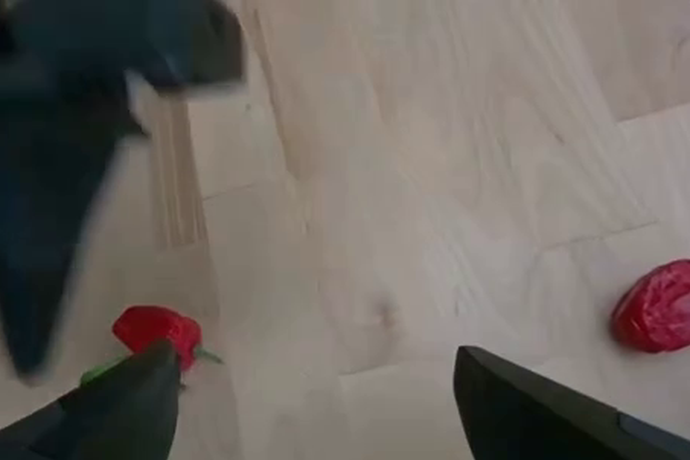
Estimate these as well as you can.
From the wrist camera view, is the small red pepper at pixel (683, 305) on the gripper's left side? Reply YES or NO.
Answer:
NO
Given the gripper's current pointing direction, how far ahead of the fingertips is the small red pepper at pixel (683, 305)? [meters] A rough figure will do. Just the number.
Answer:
0.06
